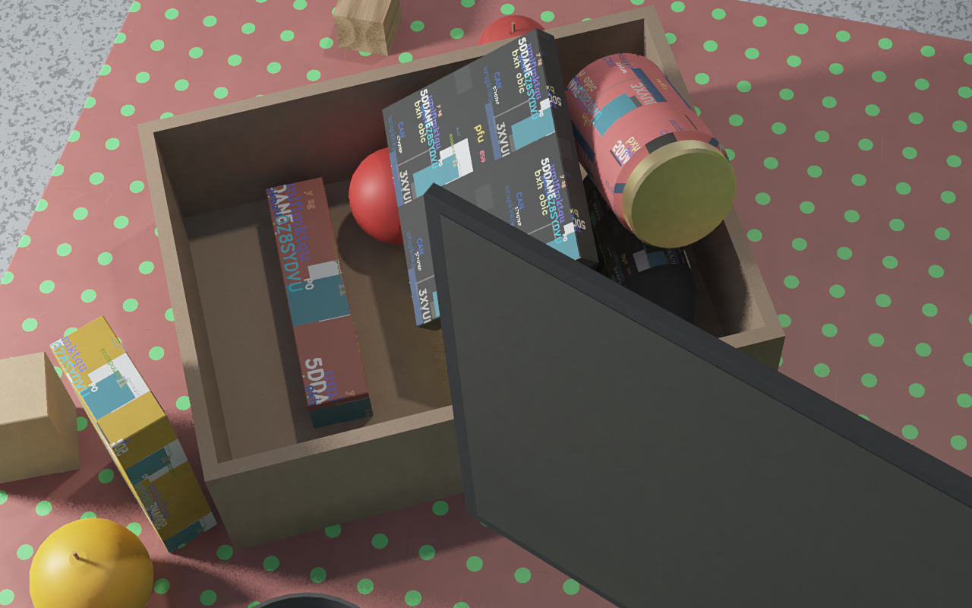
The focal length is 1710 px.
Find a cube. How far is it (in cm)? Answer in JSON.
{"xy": [367, 24], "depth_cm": 141.3}
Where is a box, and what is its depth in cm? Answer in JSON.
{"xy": [490, 156], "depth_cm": 121.1}
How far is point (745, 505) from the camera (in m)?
0.833
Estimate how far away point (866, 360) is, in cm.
127.9
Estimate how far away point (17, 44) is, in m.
2.471
